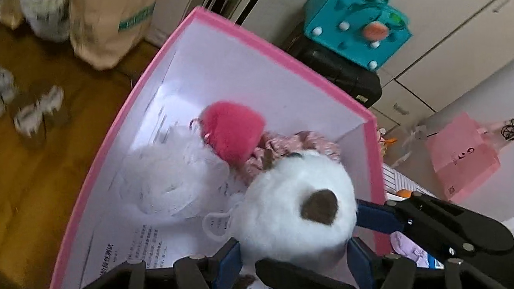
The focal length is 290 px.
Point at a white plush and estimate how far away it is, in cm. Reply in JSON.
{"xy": [267, 226], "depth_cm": 13.6}
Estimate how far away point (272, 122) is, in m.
0.296
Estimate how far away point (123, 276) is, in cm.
7.9
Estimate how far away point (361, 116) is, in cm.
28.3
